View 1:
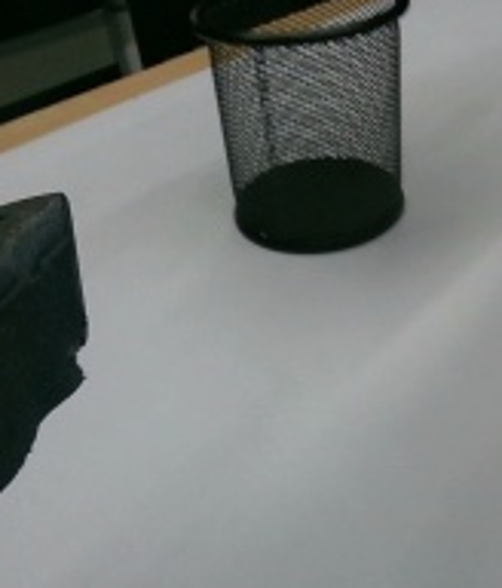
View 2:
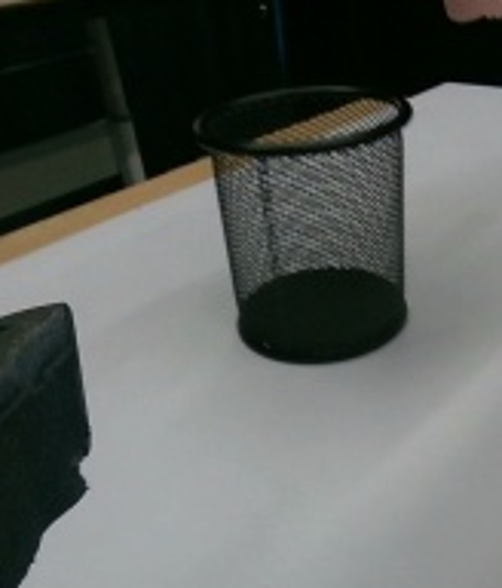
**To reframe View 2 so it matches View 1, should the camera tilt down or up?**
down

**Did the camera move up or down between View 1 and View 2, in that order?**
up

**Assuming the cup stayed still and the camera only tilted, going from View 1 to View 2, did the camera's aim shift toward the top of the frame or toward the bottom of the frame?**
toward the top of the frame

